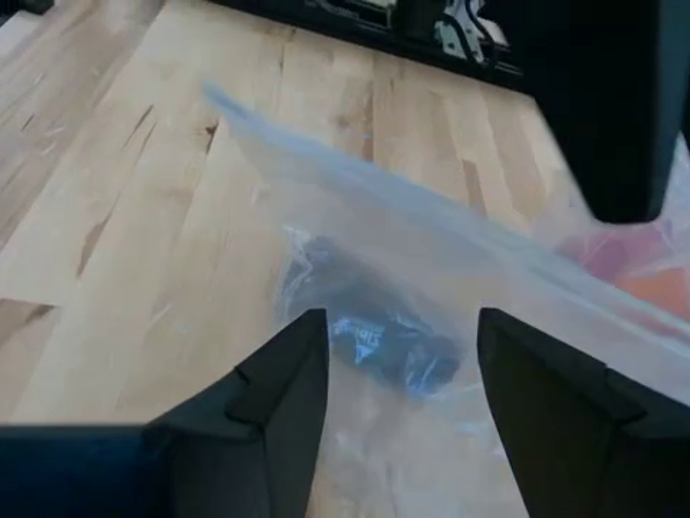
Pixel (319,150) is at a depth of 392 mm.
Along the camera's viewing axis, pixel (391,20) is 531 mm out.
The camera's distance to pixel (456,28) is greater than its distance to pixel (526,333) by 449 mm.
